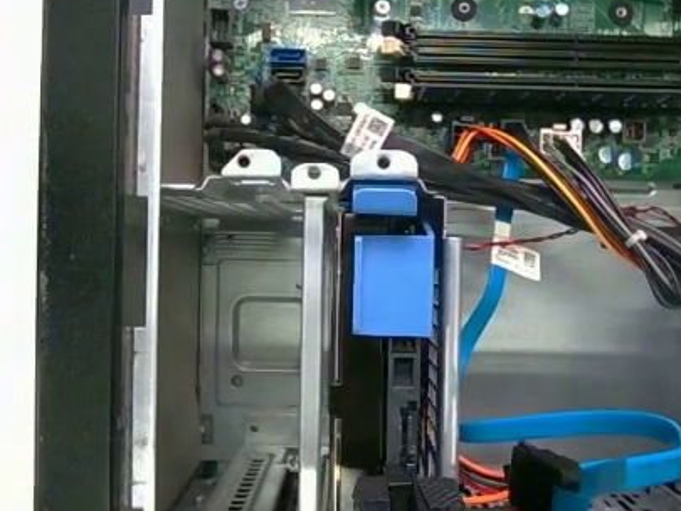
How far from the camera would you say the drive cage at <248, 328> is? Tell me briefly. If something is missing from the image, reply "not visible".
It's roughly 0.326 m from the lens.
Give the pixel coordinates of the motherboard. If something is missing from the image, reply "not visible".
<500, 7>
Quick check: how far is the spot at <251, 173> from the spot at <369, 184>? Tell me briefly.
Straight line: 0.031 m.
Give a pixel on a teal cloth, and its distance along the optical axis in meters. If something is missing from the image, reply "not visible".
not visible
Find the depth of the spot at <337, 98>. Tell me briefly.
Looks like 0.312 m.
